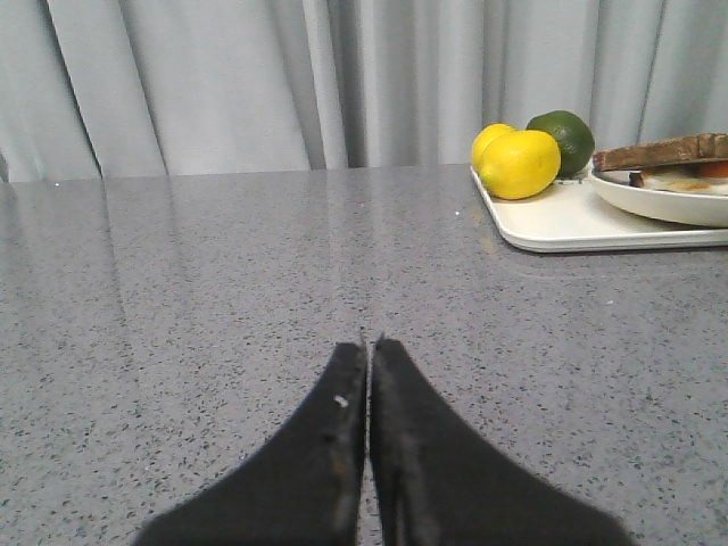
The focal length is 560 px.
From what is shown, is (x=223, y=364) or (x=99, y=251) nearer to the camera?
(x=223, y=364)

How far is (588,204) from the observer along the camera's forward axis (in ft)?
1.645

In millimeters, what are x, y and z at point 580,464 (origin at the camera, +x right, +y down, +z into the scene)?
(83, 83, 216)

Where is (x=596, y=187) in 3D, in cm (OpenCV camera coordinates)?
(18.9, -4.9, 45.7)

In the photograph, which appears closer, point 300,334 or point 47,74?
point 300,334

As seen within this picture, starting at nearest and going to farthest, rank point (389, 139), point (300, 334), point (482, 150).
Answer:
point (300, 334)
point (482, 150)
point (389, 139)

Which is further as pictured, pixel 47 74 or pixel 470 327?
pixel 47 74

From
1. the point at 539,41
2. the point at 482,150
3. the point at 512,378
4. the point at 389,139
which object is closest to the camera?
the point at 512,378

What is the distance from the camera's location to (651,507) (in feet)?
0.639

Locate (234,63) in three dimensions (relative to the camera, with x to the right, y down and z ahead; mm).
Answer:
(-158, -224, 679)

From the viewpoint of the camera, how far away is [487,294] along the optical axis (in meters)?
0.357

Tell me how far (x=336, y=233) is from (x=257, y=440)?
0.860 ft

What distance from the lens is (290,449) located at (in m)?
0.075

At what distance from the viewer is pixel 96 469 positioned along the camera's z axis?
0.233m

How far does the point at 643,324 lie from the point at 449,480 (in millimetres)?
281

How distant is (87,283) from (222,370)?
18.6cm

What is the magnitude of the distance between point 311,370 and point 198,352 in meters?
0.070

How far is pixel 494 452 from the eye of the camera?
2.93 inches

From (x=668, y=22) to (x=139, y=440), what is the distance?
2.233 ft

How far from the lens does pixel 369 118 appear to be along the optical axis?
716 millimetres

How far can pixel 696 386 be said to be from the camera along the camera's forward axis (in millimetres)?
256

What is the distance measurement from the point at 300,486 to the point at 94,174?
0.777m

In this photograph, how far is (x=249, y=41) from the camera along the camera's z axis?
0.667 meters
